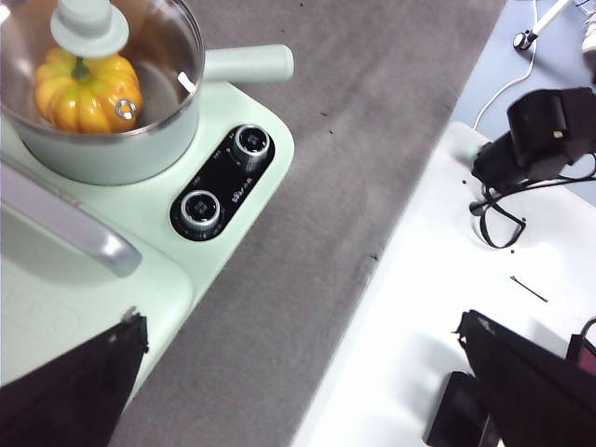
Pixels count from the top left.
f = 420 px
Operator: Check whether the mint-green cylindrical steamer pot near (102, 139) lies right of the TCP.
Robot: no
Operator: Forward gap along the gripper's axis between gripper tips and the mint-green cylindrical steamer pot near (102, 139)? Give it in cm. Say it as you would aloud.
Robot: nineteen centimetres
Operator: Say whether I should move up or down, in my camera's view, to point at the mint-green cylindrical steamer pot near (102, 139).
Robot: up
